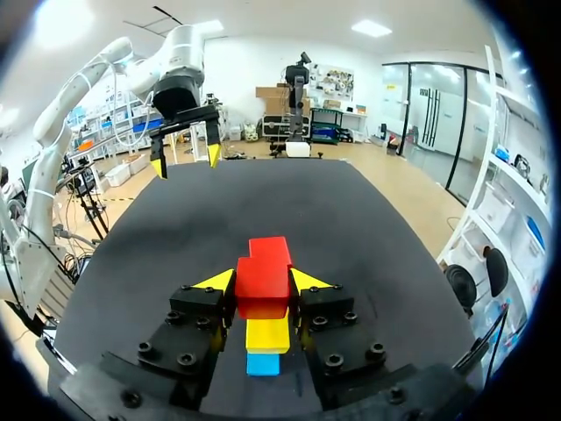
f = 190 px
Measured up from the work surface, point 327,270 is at 0 millimeters.
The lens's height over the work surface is 220 millimeters.
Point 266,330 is 90 millimeters above the work surface.
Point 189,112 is 202 millimeters above the work surface.
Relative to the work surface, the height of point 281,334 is 90 millimeters.
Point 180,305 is 149 millimeters above the work surface.
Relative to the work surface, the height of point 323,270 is 0 millimeters.
